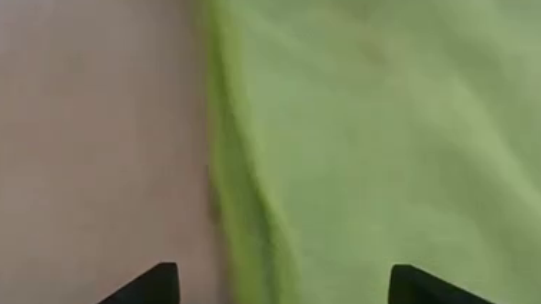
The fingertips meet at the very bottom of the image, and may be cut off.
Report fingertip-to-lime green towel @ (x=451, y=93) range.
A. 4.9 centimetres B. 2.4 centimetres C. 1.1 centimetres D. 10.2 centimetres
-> D
